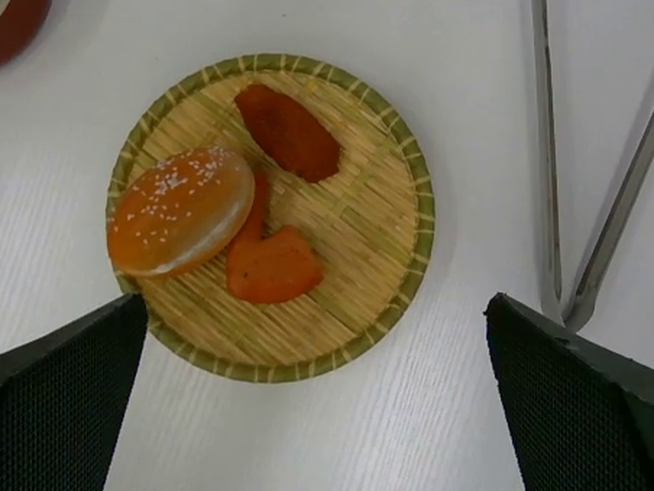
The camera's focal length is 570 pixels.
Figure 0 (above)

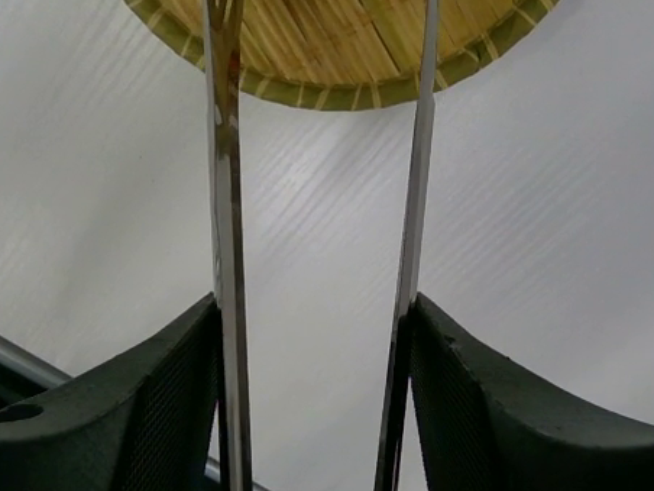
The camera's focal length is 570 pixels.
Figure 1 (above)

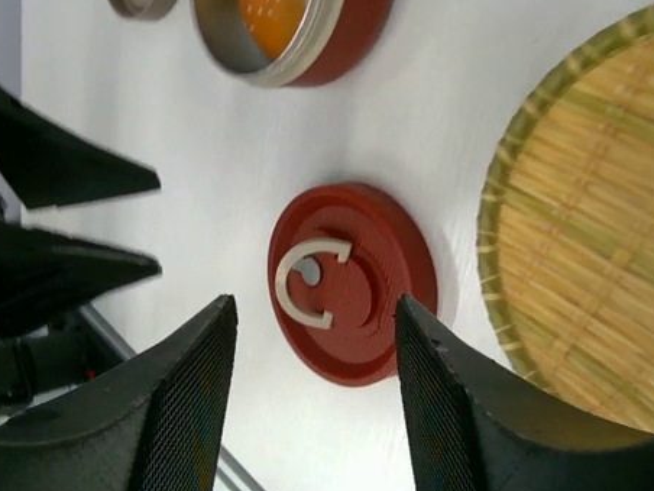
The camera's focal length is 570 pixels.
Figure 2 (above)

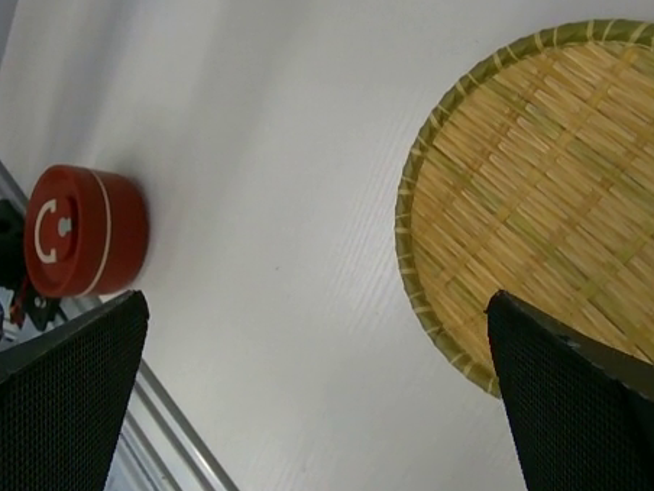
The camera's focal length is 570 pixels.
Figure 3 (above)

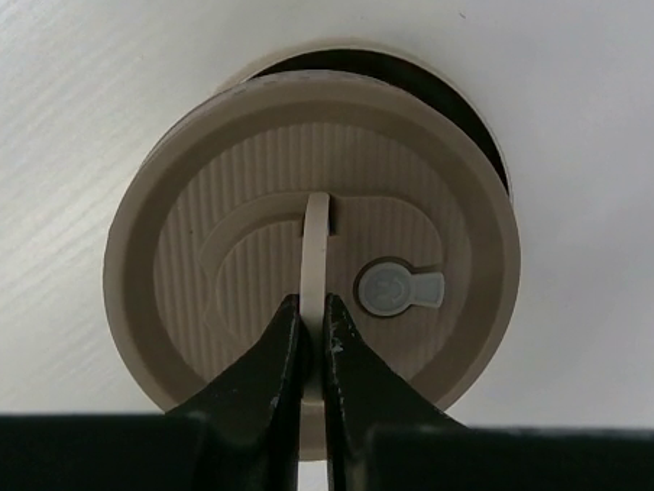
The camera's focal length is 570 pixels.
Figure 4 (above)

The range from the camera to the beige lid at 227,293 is 15.3 centimeters.
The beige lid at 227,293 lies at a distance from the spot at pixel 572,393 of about 18.1 centimeters.
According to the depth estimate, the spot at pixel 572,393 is 25.7 centimeters from the camera.
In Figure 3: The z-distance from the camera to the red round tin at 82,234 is 45.4 centimeters.
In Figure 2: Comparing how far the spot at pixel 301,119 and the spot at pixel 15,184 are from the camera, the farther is the spot at pixel 301,119.
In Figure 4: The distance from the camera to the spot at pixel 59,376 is 23.7 centimeters.
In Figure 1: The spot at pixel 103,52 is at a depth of 21.7 centimeters.
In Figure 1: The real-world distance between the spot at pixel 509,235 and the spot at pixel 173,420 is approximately 19.5 centimeters.
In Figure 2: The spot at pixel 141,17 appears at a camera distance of 45.0 centimeters.
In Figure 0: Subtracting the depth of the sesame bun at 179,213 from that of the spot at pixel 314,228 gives 4.8 centimeters.
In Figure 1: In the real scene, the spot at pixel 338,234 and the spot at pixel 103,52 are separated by 12.2 centimeters, point to point.
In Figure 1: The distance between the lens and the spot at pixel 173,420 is 9.5 centimeters.
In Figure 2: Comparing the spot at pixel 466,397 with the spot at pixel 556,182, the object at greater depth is the spot at pixel 556,182.
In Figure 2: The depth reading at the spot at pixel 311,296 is 34.0 centimeters.
